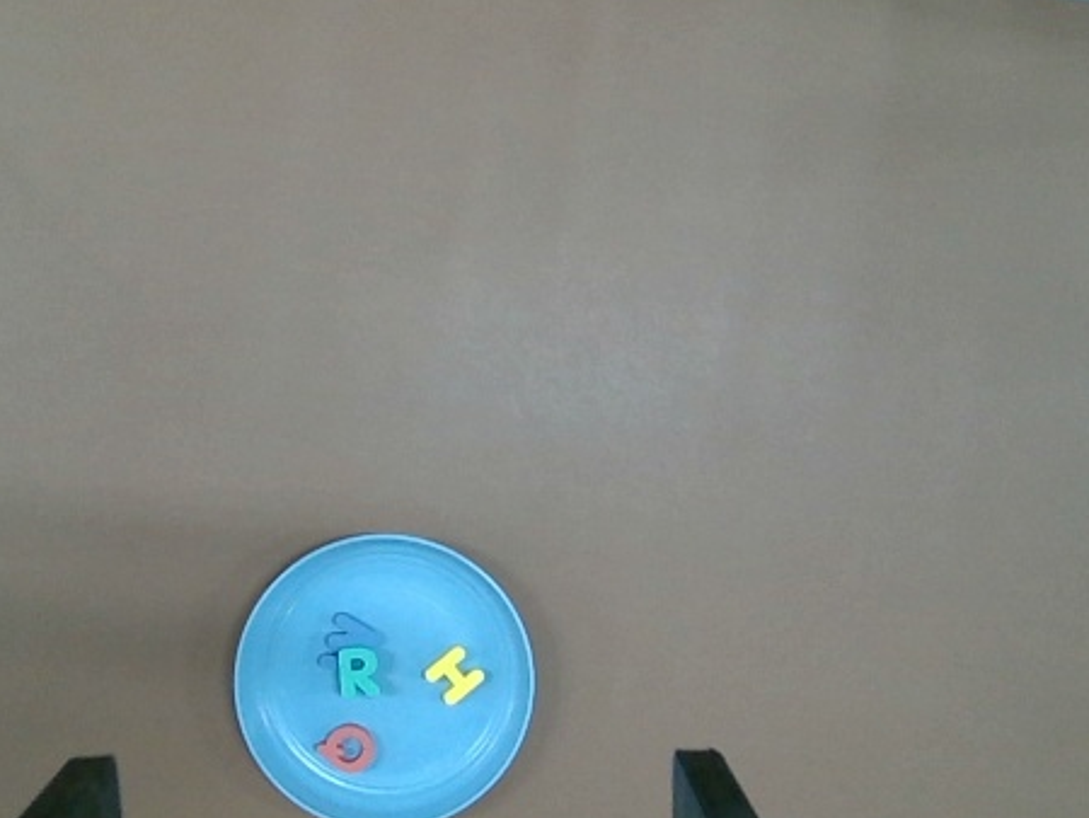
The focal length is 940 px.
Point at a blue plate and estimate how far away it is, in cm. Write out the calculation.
Pixel: (383, 666)
Edges: (235, 683), (533, 683)
Apparent size = 533 - 235 = 298 px
True size ~ 19.7 cm
Distance from the camera = focal length * true size / apparent size = 940 * 19.7 / 298 = 62.1 cm
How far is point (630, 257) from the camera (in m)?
0.643
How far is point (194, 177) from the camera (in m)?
0.638
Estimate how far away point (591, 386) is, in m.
0.642
